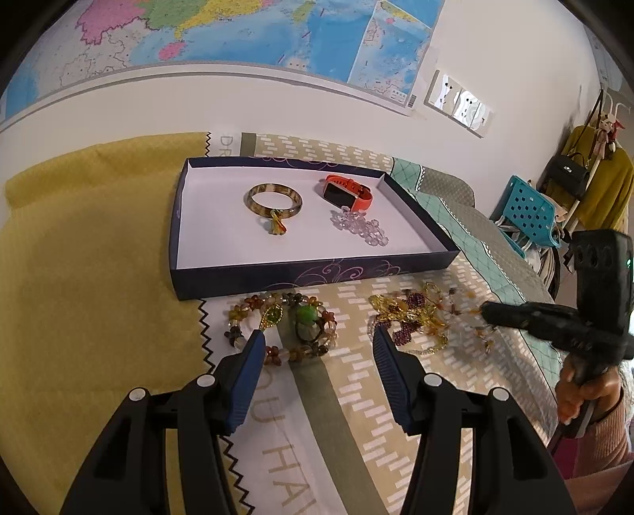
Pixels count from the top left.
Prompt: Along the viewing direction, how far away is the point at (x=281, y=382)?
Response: It's 0.138 metres away.

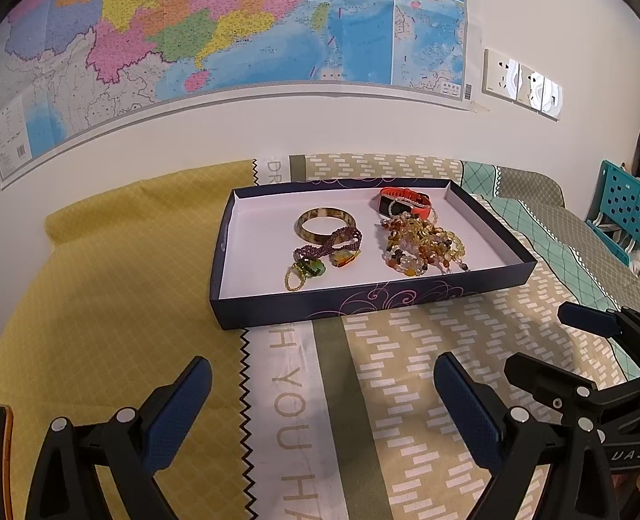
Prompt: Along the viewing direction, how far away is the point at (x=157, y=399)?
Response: It's 0.069 metres away.

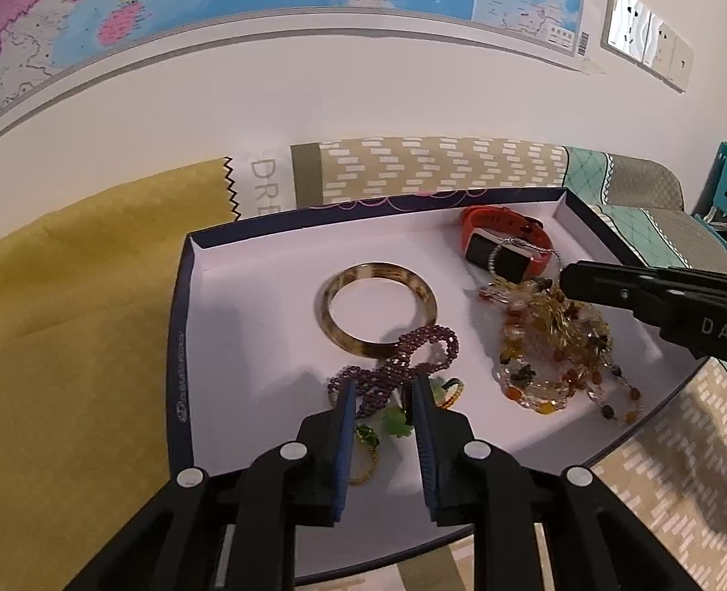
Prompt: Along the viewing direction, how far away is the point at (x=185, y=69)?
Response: It's 0.184 metres away.

